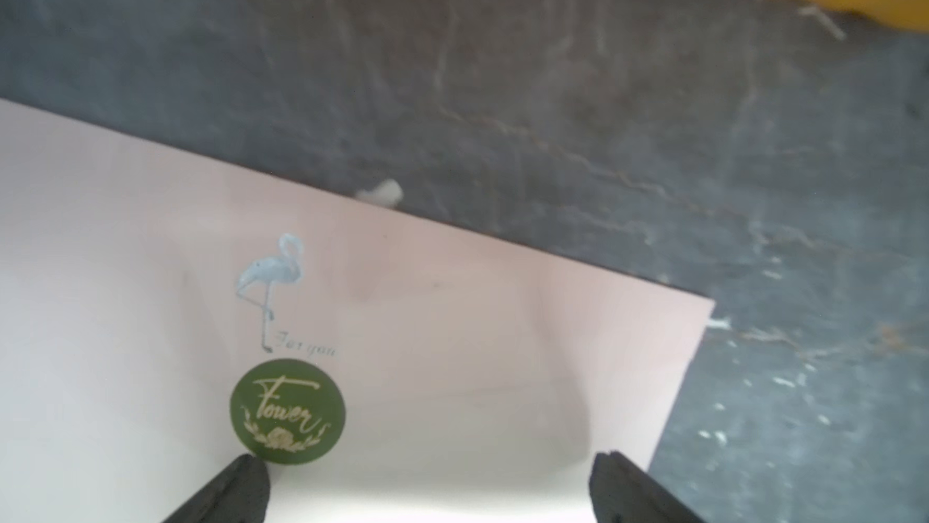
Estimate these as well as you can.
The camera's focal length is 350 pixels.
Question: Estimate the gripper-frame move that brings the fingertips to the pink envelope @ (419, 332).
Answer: 0.1 inches to the left; 1.2 inches up; 0.5 inches forward

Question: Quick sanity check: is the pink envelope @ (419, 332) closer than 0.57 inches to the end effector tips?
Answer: no

